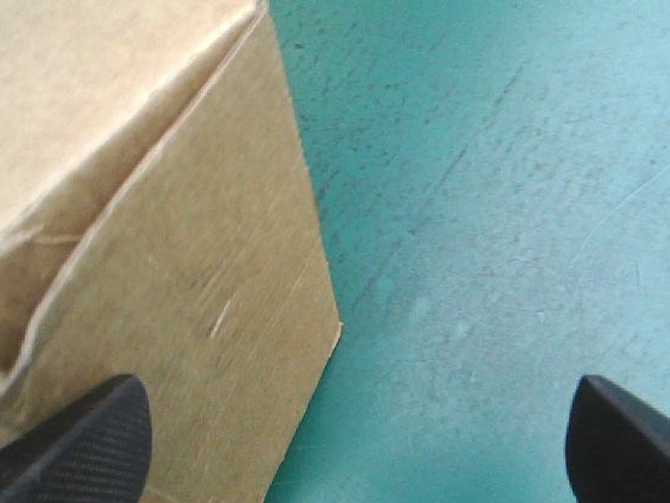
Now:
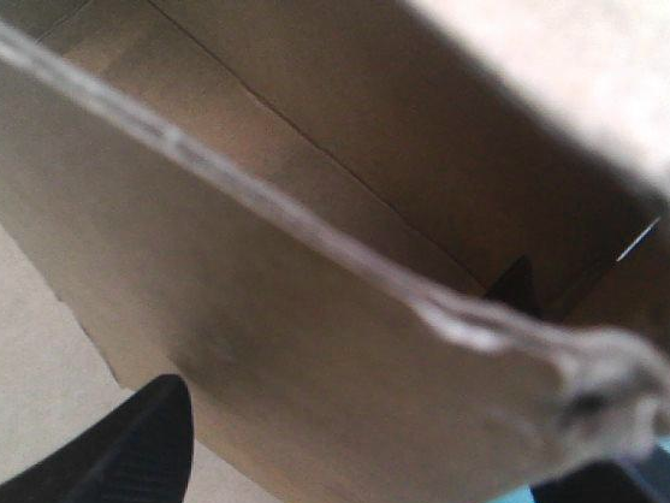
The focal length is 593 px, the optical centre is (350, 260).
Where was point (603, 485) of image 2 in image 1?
on the gripper
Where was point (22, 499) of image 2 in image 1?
on the gripper
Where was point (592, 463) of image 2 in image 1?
on the gripper
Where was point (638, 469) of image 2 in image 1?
on the gripper
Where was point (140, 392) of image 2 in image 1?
on the gripper
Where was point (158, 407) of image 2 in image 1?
on the gripper
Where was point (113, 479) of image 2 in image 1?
on the gripper
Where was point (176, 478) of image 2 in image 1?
on the gripper
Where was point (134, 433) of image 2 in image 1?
on the gripper
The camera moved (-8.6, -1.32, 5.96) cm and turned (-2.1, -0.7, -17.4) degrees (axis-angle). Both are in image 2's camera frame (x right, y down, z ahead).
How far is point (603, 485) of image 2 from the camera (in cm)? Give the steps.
In image 1: it moves with the camera, so can't triangulate
Depth by eye ~ 9.0 cm
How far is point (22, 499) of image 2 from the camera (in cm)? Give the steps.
In image 1: it moves with the camera, so can't triangulate
Depth by eye ~ 7.5 cm
